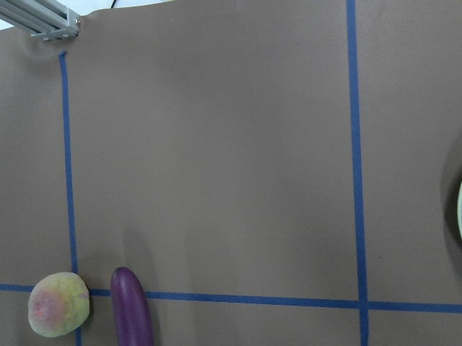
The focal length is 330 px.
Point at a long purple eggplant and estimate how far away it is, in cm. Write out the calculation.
Location: (132, 316)
Endpoints: (113, 310), (147, 304)
Size in the image = √((147 - 113)² + (310 - 304)²) = 35 px
Real size ≈ 4.2 cm
Distance from the camera = focal length · real size / size in the image = 330 · 4.2 / 35 = 39.6 cm
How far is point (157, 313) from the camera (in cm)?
45.7
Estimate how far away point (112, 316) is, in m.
0.473
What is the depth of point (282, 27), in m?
0.417
